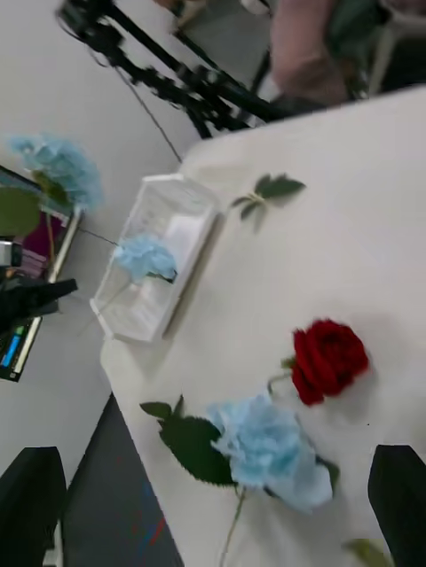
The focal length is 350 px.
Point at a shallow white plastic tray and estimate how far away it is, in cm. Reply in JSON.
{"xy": [182, 215], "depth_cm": 90.8}
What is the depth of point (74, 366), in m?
2.441
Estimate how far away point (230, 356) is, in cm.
56.9
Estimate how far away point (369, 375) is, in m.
0.370
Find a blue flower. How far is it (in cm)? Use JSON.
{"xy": [257, 441], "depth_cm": 35.6}
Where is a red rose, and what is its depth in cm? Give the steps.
Pixel: (327, 357)
Edge pixels: (292, 373), (361, 342)
Size in pixels = √((361 - 292)² + (373 - 342)²) = 76 px
Actual size ≈ 8.1 cm
Depth = focal length · actual size / size in pixels = 350 · 8.1 / 76 = 37.3 cm
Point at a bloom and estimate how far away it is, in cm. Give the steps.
Pixel: (141, 257)
Edge pixels: (131, 275), (162, 245)
Size in pixels = √((162 - 131)² + (275 - 245)²) = 43 px
Actual size ≈ 9.7 cm
Depth = focal length · actual size / size in pixels = 350 · 9.7 / 43 = 79.0 cm
